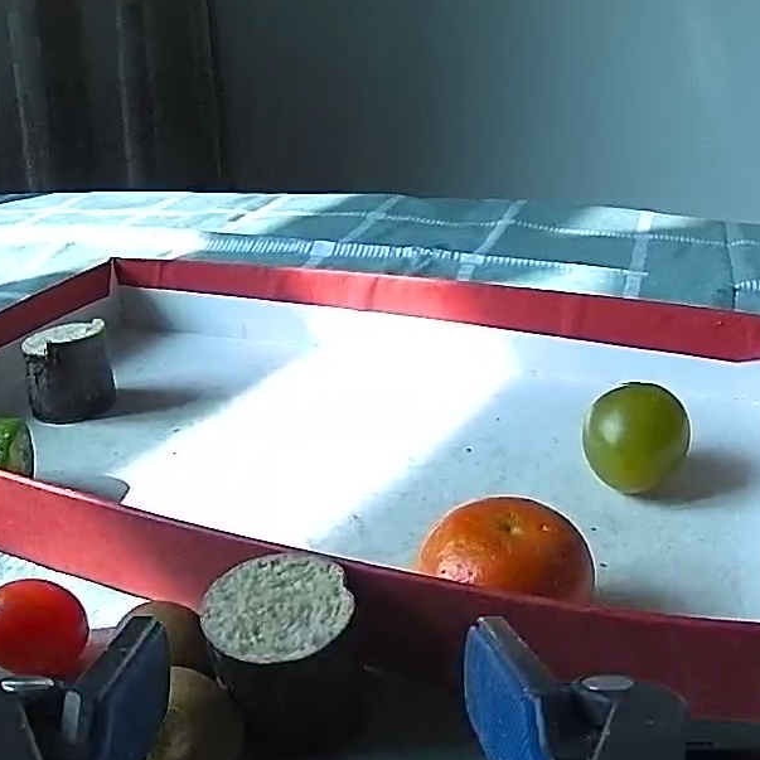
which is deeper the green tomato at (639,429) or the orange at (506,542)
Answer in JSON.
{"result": "green tomato"}

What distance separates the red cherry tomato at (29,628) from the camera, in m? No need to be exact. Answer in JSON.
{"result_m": 0.22}

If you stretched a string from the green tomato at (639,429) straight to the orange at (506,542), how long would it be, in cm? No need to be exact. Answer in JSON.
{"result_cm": 9}

